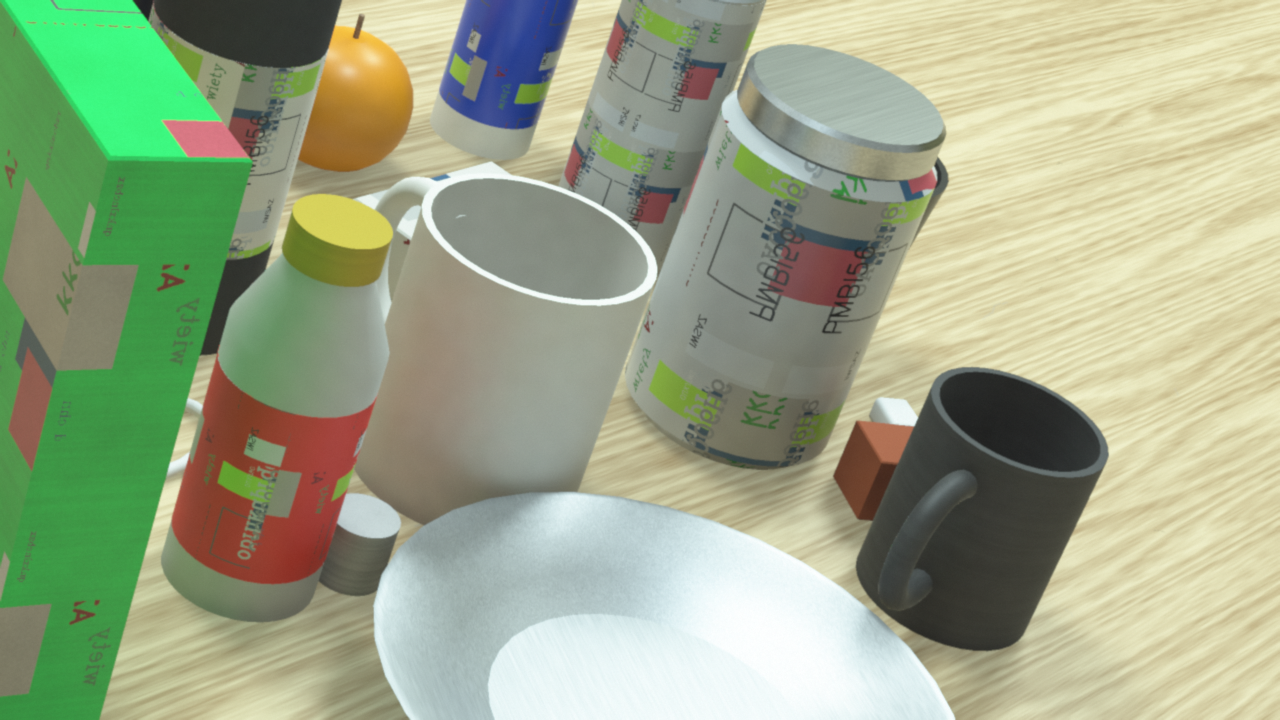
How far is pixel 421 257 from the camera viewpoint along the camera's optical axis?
0.874 m

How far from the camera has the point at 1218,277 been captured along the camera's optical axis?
1.281 meters

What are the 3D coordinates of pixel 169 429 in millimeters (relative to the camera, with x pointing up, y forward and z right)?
(-18, 688, -120)

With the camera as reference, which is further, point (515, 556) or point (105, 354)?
point (515, 556)

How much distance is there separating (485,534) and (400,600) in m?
0.056

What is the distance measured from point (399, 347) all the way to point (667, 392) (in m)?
0.133

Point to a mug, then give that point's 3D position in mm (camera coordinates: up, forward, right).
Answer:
[980,508], at (-50, 911, 115)

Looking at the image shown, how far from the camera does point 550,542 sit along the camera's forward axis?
34.94 inches

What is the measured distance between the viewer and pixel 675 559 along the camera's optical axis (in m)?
0.903

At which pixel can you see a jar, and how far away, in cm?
[784, 256], 94.5 cm

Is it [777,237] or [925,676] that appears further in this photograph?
[777,237]

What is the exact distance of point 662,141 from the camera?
105.0 cm

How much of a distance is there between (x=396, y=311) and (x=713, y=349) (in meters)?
0.132

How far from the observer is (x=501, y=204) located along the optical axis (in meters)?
0.923

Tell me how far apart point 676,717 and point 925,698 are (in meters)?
0.083

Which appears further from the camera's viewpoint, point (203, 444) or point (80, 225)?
point (203, 444)

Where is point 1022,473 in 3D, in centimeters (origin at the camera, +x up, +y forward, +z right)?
(-3.8, 90.2, 12.8)

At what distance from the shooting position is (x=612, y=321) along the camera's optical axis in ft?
2.859

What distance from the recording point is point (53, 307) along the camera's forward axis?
2.165ft
